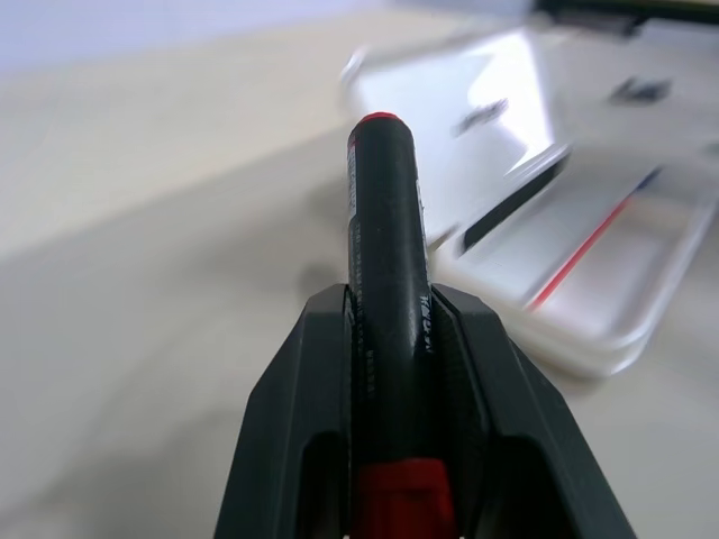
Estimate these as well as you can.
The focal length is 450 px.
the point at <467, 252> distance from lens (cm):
20.0
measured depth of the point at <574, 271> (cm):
19.9
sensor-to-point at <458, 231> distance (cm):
20.0
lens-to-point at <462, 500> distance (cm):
6.4
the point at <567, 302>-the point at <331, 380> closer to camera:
point at <331, 380>
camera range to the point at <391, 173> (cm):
11.4
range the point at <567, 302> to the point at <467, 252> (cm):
4.7
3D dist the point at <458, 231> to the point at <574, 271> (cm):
5.5
